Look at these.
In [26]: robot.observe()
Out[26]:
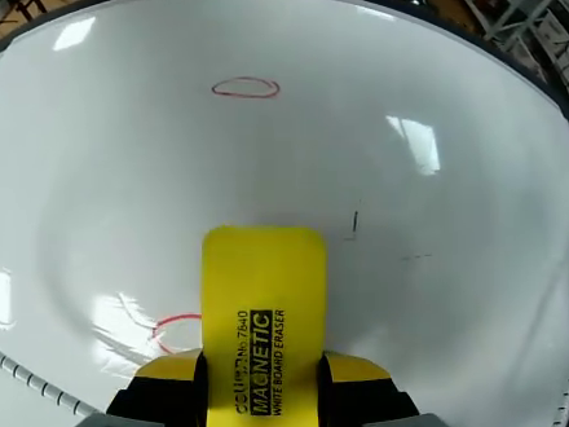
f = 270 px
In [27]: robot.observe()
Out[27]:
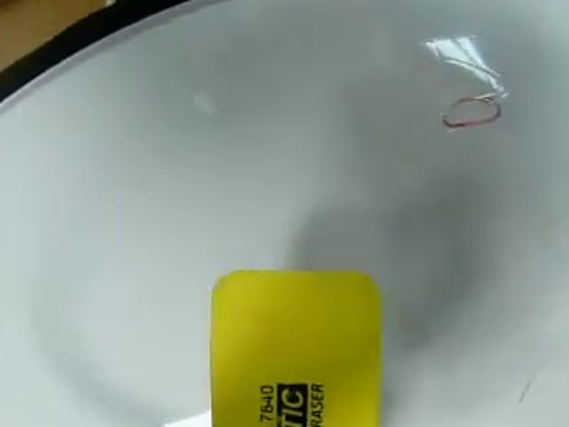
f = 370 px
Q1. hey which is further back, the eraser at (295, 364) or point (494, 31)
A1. point (494, 31)

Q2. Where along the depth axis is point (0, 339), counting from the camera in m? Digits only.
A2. 0.184

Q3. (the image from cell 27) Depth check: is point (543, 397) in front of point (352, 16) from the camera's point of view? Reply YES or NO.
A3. YES.

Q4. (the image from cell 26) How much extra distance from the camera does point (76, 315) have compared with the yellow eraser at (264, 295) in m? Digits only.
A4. 0.033

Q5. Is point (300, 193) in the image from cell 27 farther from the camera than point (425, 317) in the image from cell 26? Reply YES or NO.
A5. YES.

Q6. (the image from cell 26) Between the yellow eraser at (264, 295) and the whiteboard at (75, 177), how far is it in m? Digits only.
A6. 0.153

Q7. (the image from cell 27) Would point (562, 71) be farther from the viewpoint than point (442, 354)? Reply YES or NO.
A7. YES.

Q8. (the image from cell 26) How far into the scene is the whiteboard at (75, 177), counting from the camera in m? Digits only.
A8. 0.144

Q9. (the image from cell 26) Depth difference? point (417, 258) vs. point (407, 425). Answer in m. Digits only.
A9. 0.108

